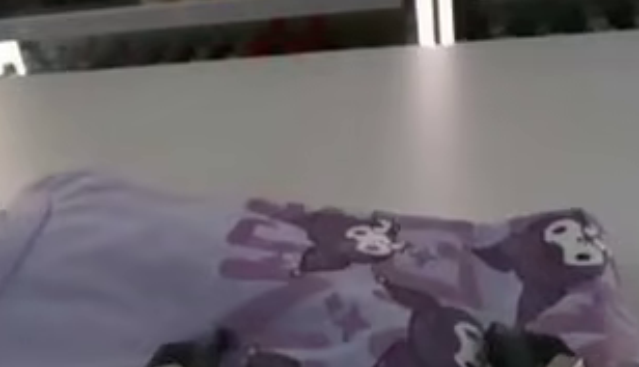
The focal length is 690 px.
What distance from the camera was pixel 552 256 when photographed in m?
0.252

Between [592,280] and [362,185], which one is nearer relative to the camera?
[592,280]

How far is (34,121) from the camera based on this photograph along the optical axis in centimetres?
51.0

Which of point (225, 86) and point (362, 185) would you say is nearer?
point (362, 185)

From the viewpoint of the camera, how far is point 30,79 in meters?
0.596

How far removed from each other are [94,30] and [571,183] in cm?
98.2

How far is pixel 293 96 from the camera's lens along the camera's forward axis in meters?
0.474

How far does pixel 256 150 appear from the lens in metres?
0.413

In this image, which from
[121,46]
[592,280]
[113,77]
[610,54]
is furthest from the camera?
[121,46]

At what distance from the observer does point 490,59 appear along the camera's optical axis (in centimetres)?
47.8

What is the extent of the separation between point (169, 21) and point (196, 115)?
683mm

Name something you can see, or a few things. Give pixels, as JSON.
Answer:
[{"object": "shirt", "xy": [376, 276]}]

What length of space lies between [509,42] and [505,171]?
18.7 cm

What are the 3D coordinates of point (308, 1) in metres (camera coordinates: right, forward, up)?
(-0.017, 1.037, 0.272)

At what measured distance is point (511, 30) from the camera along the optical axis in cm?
119.6

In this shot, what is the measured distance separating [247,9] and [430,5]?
299mm

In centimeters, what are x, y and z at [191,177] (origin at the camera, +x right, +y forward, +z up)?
(-7.3, 39.8, 0.3)

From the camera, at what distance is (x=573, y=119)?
385 mm
